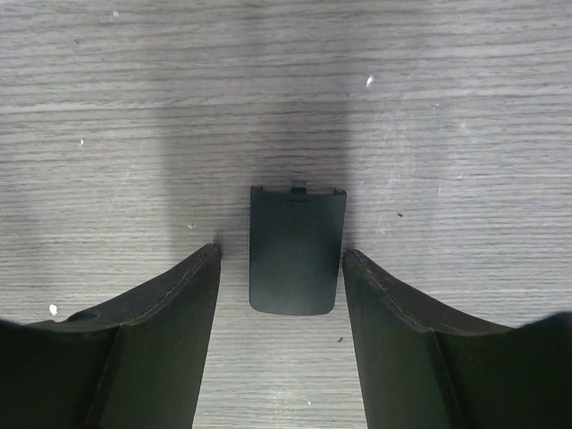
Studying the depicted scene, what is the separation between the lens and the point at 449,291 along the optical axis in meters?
0.16

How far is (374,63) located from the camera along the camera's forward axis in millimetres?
125

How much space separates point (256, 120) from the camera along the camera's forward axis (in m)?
0.13

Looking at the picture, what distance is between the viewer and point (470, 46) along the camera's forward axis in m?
0.12

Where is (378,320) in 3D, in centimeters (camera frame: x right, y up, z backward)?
(2.5, -2.9, -9.5)

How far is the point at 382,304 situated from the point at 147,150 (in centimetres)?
10.4

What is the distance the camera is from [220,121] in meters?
0.13

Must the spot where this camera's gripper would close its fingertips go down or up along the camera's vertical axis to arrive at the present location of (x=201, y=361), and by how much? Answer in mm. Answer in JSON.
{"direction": "down", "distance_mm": 33}

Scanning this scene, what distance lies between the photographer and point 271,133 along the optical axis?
0.439 ft

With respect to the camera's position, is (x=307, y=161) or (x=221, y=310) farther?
(x=221, y=310)

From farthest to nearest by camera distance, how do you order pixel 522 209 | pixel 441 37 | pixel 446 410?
pixel 522 209, pixel 441 37, pixel 446 410

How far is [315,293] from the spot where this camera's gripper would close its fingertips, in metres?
0.02

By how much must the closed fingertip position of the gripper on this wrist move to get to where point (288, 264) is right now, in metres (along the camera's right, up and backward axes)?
(0.003, -0.003, 0.003)

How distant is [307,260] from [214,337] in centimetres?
6.2

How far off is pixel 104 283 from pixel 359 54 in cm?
14.4

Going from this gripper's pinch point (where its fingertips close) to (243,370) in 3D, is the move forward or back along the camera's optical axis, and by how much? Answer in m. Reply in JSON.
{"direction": "forward", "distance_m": 0.024}

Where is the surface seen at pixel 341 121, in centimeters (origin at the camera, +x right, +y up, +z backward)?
(2.0, 3.5, -13.2)

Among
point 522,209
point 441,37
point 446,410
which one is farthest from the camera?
point 522,209

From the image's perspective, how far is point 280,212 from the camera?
0.456 ft

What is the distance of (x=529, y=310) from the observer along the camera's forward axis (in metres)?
0.16

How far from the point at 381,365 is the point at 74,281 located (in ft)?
0.46

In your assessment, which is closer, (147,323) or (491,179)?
(147,323)

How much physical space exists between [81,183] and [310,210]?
0.308ft

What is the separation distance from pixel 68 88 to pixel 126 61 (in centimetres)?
2.5

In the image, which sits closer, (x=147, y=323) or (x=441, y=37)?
(x=147, y=323)

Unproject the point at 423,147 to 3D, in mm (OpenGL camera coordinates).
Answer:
(52, 25, -134)

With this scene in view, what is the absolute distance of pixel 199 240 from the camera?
0.491 feet
